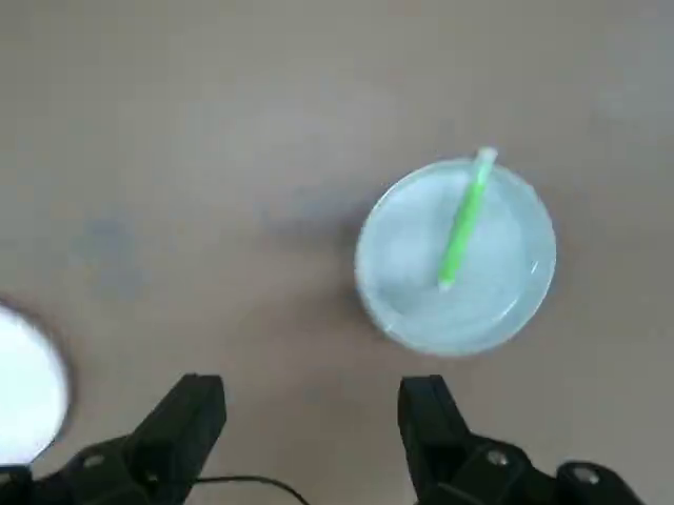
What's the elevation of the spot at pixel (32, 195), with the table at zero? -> Approximately 0.0 cm
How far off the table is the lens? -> Approximately 39.0 cm
